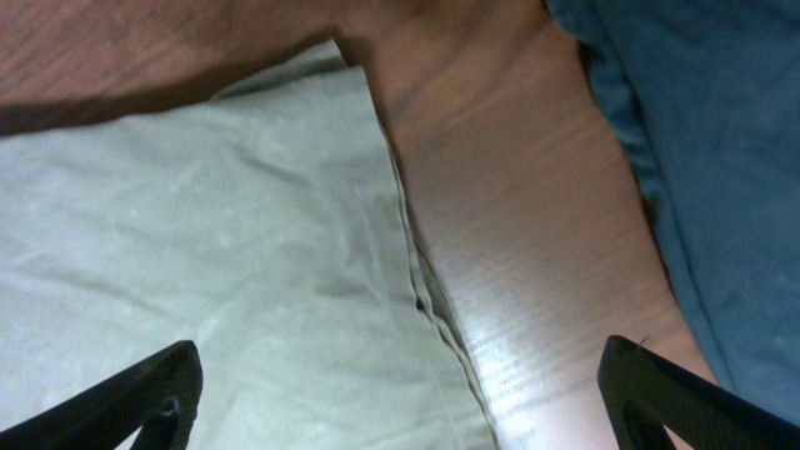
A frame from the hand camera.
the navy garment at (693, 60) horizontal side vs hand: right
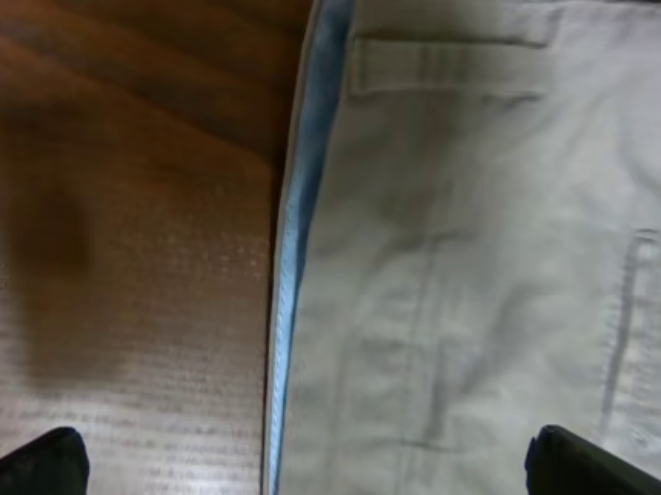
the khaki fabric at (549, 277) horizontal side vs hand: right
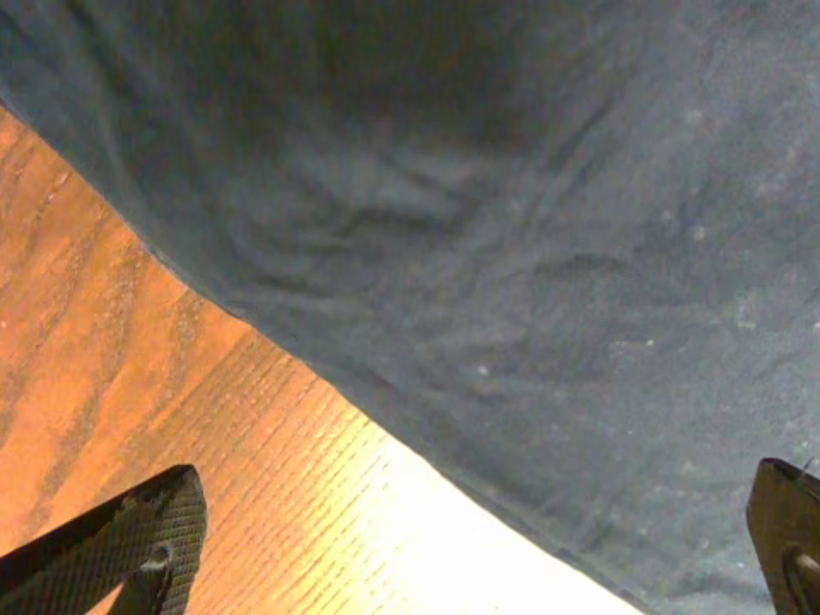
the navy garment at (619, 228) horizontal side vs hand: right
